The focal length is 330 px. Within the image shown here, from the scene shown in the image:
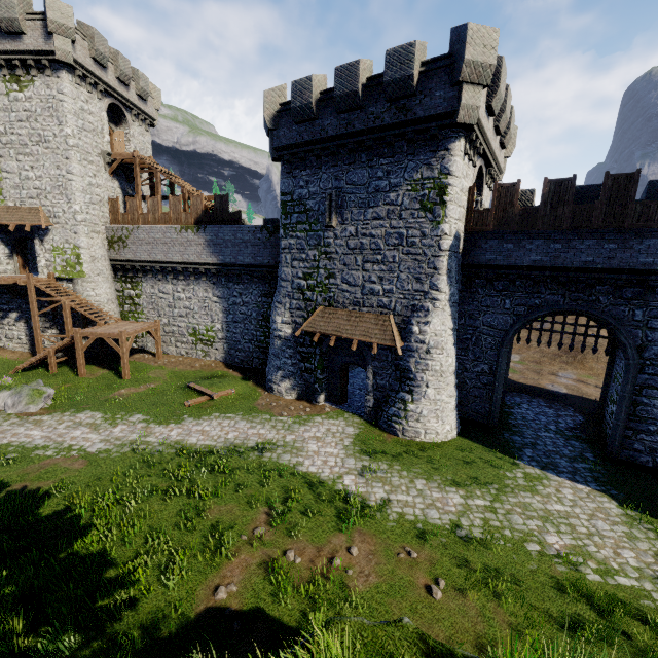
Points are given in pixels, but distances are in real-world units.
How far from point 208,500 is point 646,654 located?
1203cm

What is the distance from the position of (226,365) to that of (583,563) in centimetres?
2190

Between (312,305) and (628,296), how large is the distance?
14.6m

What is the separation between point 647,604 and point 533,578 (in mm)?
2621

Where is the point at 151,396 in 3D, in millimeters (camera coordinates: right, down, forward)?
(-10646, 4043, 19750)

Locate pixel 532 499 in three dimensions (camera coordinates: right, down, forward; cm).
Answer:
(746, 625, 1209)

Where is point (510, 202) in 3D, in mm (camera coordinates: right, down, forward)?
(8347, -5840, 15133)

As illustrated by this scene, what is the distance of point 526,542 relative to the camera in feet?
33.4

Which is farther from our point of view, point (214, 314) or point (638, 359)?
point (214, 314)

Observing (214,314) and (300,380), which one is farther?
(214,314)

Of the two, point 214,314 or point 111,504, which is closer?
point 111,504

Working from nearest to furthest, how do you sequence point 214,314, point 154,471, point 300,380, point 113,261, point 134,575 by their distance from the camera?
point 134,575 < point 154,471 < point 300,380 < point 214,314 < point 113,261

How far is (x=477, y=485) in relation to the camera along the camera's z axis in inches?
501

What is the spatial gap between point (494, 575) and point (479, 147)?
55.7 feet

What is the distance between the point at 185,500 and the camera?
37.5 feet

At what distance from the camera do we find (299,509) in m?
11.2

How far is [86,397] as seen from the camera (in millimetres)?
19109

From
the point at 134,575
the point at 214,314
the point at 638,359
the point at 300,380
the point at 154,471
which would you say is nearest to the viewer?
the point at 134,575

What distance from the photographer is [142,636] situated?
23.9ft

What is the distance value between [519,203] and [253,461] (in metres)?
19.5

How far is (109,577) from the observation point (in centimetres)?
860

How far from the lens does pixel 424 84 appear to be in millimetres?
13602

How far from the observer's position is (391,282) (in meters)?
16.2
